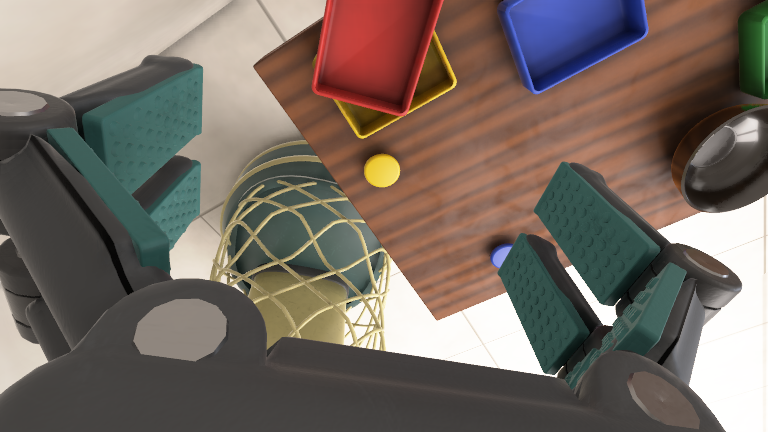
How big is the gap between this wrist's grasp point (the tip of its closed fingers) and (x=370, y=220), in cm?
29.5

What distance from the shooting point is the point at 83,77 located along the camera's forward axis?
692 mm

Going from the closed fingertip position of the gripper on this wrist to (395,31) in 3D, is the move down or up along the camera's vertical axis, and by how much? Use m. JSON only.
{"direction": "up", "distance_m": 0.133}

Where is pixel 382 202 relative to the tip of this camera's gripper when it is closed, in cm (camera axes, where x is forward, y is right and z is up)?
(28.3, 0.1, 0.5)

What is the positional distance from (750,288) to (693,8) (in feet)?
6.460

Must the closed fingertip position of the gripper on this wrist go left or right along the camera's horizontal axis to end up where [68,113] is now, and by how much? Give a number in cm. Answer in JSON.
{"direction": "left", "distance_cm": 5.1}

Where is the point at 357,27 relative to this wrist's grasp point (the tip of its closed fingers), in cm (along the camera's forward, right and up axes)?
(16.3, -1.8, 13.4)

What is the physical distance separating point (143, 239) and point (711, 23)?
454mm

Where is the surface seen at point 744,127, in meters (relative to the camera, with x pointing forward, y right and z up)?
(0.373, 0.352, 0.086)

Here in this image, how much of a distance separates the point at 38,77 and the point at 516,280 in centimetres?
65.5

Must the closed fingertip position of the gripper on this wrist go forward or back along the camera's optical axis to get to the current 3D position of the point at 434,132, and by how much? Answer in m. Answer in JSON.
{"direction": "forward", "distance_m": 0.242}

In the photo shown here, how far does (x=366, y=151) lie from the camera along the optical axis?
379 millimetres

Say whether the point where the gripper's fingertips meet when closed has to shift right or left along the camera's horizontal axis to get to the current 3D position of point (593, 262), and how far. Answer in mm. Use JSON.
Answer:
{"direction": "right", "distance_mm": 59}

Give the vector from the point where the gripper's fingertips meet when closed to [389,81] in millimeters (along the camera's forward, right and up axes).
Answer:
(186, 7, 101)

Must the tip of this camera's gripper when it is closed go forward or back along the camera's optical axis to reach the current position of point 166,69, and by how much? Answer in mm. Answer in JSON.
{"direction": "back", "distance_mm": 35}

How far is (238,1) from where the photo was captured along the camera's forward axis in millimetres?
992

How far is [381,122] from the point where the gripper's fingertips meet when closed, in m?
0.227

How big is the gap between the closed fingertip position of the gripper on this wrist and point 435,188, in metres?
0.283

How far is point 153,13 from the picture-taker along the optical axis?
22.71 inches

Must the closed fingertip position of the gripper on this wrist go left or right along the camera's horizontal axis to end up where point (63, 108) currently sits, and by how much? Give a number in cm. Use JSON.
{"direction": "left", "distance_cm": 5.2}
